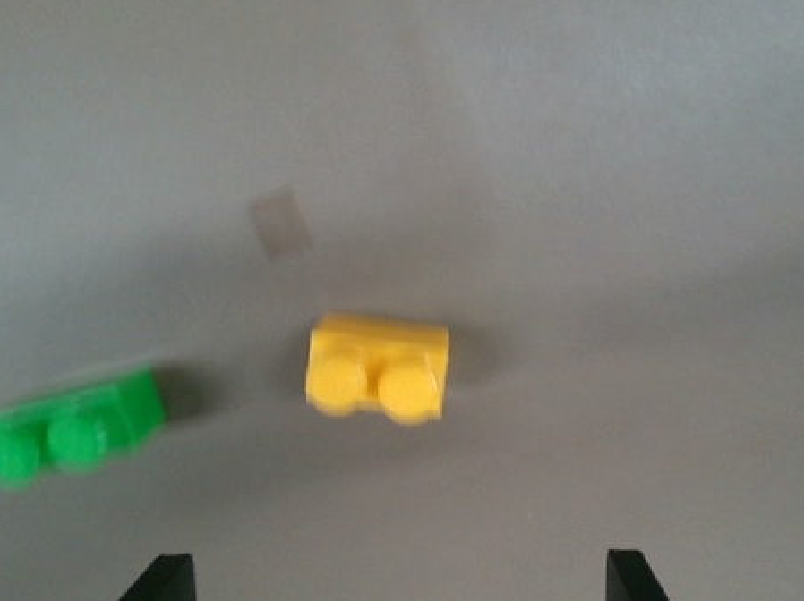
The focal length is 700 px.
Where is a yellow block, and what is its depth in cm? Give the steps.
Pixel: (376, 365)
Edges: (308, 361), (445, 377)
Apparent span = sqrt((445 - 308)**2 + (377 - 361)**2) = 138 px
Actual span ~ 6.1 cm
Depth = focal length * actual span / apparent span = 700 * 6.1 / 138 = 30.9 cm
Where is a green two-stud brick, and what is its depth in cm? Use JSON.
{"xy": [70, 430], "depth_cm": 30.5}
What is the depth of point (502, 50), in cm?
32.2
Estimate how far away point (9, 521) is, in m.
0.367
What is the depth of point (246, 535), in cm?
37.0
